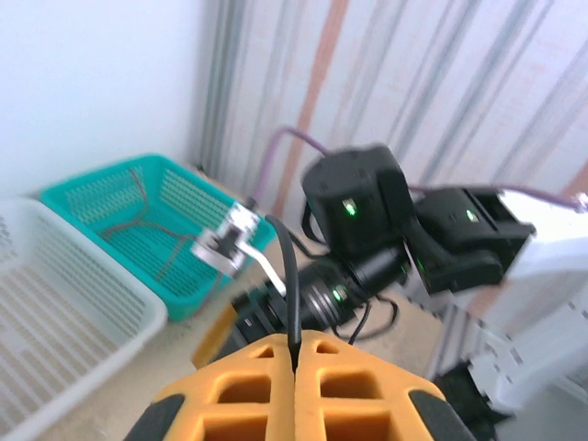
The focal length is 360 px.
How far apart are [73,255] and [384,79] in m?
0.633

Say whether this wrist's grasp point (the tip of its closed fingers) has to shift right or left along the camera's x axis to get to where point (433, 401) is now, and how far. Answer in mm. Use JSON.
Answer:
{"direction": "right", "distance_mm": 23}

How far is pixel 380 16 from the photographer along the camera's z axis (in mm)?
656

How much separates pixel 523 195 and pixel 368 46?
492 millimetres

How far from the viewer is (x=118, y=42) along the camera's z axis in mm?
677

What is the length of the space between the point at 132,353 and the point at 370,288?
316 millimetres

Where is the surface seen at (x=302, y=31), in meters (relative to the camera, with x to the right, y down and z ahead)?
(0.026, -0.388, 0.740)

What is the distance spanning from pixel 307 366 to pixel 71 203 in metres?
0.708

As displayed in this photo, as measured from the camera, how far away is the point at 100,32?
64.1 centimetres

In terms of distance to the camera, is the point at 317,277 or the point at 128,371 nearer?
the point at 317,277

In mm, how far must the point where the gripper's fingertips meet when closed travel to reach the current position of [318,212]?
168

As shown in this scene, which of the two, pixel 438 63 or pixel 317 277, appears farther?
pixel 438 63

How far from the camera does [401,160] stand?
0.740 m

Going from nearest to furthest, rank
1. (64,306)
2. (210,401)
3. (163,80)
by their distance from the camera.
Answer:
1. (210,401)
2. (64,306)
3. (163,80)

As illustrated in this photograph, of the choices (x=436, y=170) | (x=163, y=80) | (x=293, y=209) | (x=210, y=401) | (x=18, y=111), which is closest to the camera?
(x=210, y=401)

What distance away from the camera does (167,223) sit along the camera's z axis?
0.766 meters

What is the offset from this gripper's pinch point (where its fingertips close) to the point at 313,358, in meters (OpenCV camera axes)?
(0.004, -0.004, -0.018)

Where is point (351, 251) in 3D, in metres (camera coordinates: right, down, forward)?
(0.046, 0.025, 0.269)

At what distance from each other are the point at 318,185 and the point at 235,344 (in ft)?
0.404

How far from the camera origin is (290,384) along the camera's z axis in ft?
0.218

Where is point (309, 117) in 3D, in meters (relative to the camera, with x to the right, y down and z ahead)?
(0.043, -0.229, 0.811)

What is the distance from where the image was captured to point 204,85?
0.911 m

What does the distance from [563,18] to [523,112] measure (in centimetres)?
13.8

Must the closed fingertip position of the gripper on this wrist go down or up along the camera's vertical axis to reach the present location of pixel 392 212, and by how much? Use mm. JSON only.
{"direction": "up", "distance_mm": 38}

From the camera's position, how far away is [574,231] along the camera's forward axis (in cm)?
28.1

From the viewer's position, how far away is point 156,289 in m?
0.509

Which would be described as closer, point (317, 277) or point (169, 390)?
point (169, 390)
